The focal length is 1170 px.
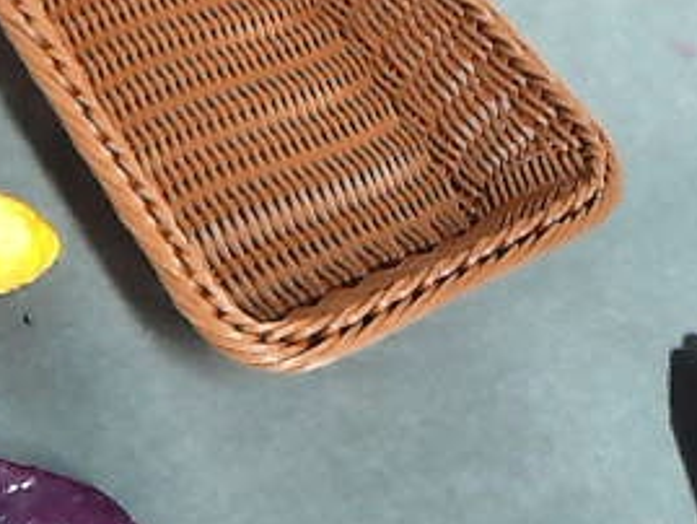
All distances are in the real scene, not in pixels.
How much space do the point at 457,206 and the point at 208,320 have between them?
164 mm

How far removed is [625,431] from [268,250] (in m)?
0.158

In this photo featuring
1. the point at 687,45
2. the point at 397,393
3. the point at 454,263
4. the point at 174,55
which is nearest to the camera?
the point at 454,263

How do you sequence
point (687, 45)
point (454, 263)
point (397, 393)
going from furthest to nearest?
point (687, 45) > point (397, 393) > point (454, 263)

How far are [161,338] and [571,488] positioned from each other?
16.3 cm

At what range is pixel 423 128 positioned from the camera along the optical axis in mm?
518

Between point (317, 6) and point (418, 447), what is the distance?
0.709ft

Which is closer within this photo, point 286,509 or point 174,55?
point 286,509

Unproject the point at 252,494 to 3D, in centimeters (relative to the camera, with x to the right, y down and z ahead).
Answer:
(-3.3, 8.0, 41.7)

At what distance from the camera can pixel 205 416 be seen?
0.426 m

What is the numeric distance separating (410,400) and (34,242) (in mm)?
154

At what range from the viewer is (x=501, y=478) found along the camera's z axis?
0.451 metres

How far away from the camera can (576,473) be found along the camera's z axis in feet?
1.519

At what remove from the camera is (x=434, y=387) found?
0.463m

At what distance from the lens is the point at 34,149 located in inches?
18.33

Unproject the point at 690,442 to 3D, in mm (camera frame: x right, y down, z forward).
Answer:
(37, 19, 132)

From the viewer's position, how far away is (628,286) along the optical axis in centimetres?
52.2

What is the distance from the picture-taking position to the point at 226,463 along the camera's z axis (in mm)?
419

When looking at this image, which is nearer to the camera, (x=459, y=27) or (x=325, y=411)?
(x=325, y=411)

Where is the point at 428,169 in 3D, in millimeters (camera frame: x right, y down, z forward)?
(35, -40, 513)

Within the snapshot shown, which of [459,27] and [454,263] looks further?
[459,27]

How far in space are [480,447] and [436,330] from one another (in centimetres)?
5.0

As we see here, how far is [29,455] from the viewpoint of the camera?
39.9 centimetres
